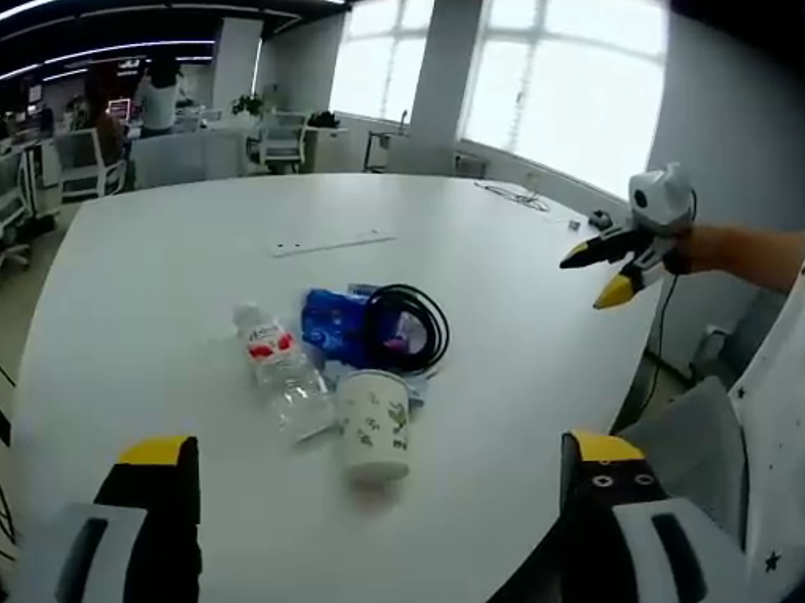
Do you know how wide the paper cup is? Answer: 0.053 metres.
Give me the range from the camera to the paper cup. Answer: 0.260 metres.
